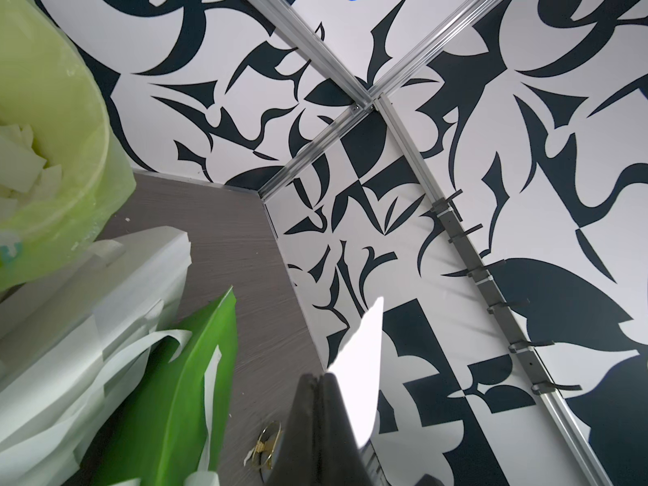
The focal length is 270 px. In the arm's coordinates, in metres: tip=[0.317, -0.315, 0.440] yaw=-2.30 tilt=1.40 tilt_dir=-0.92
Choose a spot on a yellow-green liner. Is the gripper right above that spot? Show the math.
Yellow-green liner: at (75, 106)
Going straight down, the gripper lands at: (312, 390)
Gap right in the picture ≈ -0.152 m
Gap up in the picture ≈ 0.202 m
Picture right, in the arm's axes = (cos(yaw), sin(yaw)) = (cos(-2.30), sin(-2.30)) = (-0.666, -0.746)
Picture up, in the arm's axes = (-sin(yaw), cos(yaw)) = (0.746, -0.666)
Move = gap right * picture right + gap up * picture up = -0.152 * (-0.666, -0.746) + 0.202 * (0.746, -0.666) = (0.252, -0.021) m
New position = tip + move = (0.317, -0.315) + (0.252, -0.021) = (0.569, -0.336) m
Length of the move = sqrt(0.252^2 + (-0.021)^2) = 0.253 m
Lined up (within 0.02 m)? 0.253 >= 0.02, so no
